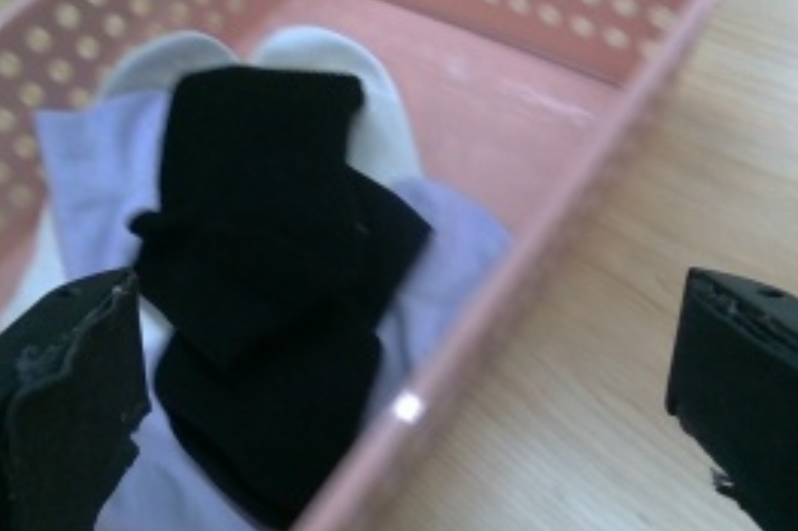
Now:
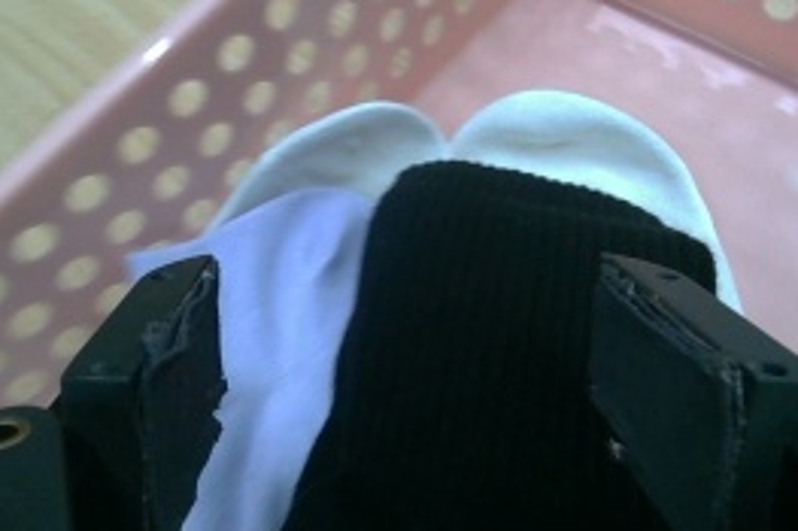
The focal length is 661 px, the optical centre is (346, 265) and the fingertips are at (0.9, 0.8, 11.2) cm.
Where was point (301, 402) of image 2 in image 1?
[145, 201]
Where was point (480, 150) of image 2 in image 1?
[259, 61]
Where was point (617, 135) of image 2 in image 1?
[342, 49]
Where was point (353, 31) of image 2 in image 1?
out of view
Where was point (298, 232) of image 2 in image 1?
[146, 114]
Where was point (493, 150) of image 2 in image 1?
[266, 60]
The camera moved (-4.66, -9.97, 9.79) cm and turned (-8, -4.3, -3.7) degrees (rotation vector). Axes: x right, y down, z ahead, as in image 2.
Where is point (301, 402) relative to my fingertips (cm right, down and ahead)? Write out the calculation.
In image 1: (145, 201)
Lens distortion: small
Without the rotation = (145, 201) rotated by (8, 4.3, 3.7) degrees = (201, 97)
Disparity in y = 97 - 402 = -305 px
Pixels from centre = 97 - 265 = -168 px
Depth = (focal length * move down - pixels from centre * move ahead) / disparity = (661 * (-9.97) - (-168) * 9.79) / (-305) = (-6590.17 - (-1644.72)) / (-305) = -4945.45 / (-305) = 16.2 cm
Right of the camera = (x - centre x) * depth / focal length = (301 - 346) * 16.2 / 661 = -1.1 cm
Down from the camera = (y - centre y) * depth / focal length = (402 - 265) * 16.2 / 661 = 3.4 cm
From the fingertips = (right, down, depth) - fingertips = (-1.1, 3.4, 16.2) - (0.9, 0.8, 11.2) = (-2.0, 2.6, 5.0) cm
If I closed now, would that point be between the fingertips? no
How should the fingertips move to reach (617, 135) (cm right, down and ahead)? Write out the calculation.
In image 1: (342, 49)
Lens distortion: small
Without the rotation = (342, 49) rotated by (8, 4.3, 3.7) degrees = (411, -58)
Disparity in x = 411 - 617 = -206 px
Pixels from centre = 411 - 346 = 65 px
Depth = (focal length * move right - pixels from centre * move ahead) / disparity = (661 * (-4.66) - 65 * 9.79) / (-206) = (-3080.26 - 636.35) / (-206) = -3716.61 / (-206) = 18.0 cm
Right of the camera = (x - centre x) * depth / focal length = (617 - 346) * 18.0 / 661 = 7.4 cm
Down from the camera = (y - centre y) * depth / focal length = (135 - 265) * 18.0 / 661 = -3.5 cm
From the fingertips = (right, down, depth) - fingertips = (7.4, -3.5, 18.0) - (0.9, 0.8, 11.2) = (6.5, -4.3, 6.8) cm
If I closed now, would that point be between the fingertips? no
